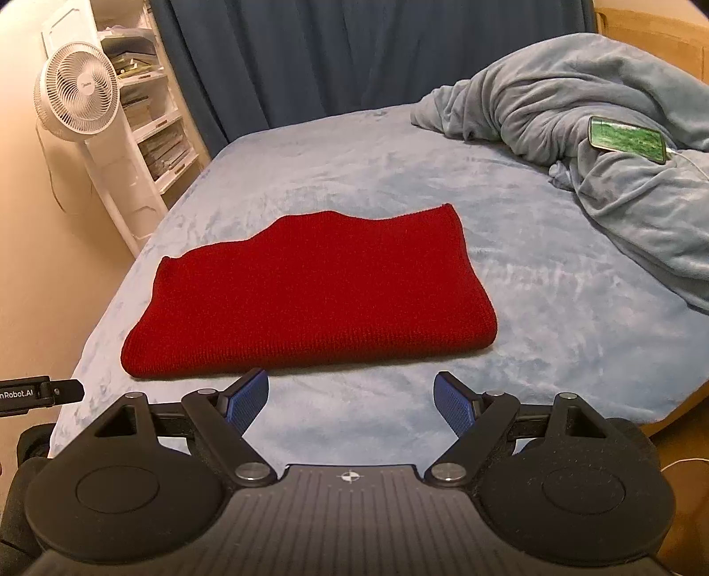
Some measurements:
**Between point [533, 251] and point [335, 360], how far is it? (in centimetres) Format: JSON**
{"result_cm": 36}

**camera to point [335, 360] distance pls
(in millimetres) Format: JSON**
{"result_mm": 390}

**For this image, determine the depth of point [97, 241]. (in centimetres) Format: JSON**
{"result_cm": 101}

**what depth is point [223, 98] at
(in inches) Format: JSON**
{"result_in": 50}

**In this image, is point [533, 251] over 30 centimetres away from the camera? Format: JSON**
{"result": true}

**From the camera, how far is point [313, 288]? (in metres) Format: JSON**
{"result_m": 0.47}

